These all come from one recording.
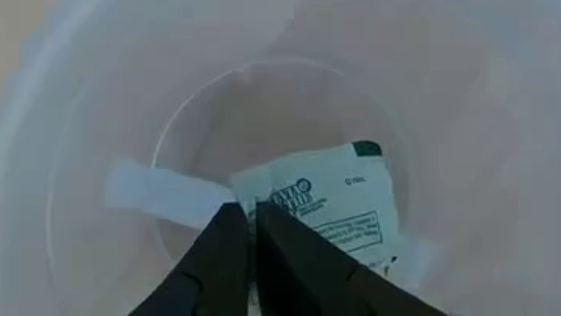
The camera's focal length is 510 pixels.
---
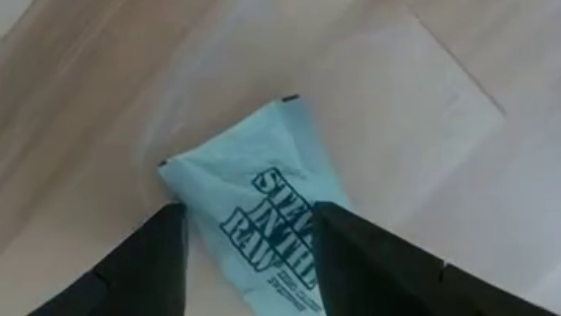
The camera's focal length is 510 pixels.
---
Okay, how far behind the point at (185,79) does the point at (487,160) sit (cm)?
3.3 centimeters
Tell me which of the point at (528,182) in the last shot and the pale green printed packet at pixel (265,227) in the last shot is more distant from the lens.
the point at (528,182) in the last shot
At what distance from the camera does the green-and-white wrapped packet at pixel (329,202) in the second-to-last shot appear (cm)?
11.7 centimeters
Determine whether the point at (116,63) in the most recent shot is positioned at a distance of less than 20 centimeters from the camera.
yes
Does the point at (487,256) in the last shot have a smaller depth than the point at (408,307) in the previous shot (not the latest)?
no
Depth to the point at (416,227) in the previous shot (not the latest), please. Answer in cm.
13.3 centimeters
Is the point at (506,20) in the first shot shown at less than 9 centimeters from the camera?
no
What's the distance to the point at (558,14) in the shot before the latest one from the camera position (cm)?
13.4 centimeters
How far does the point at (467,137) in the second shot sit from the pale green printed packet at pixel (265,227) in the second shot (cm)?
5.3 centimeters
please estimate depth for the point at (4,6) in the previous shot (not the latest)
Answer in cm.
11.5 centimeters
